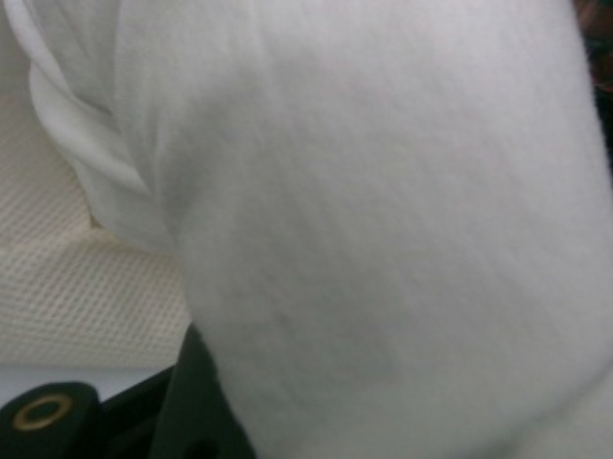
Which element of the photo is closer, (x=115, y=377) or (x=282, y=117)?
(x=282, y=117)

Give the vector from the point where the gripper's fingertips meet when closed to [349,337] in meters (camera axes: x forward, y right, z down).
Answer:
(-0.055, -0.014, 0.007)

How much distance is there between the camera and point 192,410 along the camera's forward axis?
2.52 inches

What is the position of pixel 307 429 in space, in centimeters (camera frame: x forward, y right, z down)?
(6.1, 0.0, 2.9)

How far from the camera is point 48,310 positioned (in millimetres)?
236

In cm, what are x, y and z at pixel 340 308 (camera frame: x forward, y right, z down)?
(5.7, 0.5, 1.1)

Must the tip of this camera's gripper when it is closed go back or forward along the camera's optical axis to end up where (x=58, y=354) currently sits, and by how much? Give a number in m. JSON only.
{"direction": "forward", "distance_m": 0.116}

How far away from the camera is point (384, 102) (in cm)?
5.4

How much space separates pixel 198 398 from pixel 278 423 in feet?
0.043

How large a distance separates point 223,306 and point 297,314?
1.4 cm

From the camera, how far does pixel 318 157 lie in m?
0.056

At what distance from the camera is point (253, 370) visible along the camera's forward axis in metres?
0.065

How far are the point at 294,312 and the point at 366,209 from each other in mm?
19

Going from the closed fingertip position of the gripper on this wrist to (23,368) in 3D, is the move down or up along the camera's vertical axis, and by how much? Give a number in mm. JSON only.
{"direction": "down", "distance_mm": 62}

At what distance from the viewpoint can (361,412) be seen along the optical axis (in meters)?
0.057

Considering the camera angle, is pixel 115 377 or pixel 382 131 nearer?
pixel 382 131

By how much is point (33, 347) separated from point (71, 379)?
26 mm

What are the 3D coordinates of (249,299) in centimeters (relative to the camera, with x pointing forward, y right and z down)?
(6.5, -0.8, 1.1)

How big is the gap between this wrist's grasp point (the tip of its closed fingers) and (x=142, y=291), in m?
0.187

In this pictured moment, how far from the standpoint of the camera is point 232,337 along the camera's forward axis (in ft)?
0.221

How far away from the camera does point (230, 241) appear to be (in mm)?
65

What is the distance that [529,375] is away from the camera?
0.052 metres

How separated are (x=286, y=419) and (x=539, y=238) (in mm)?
45
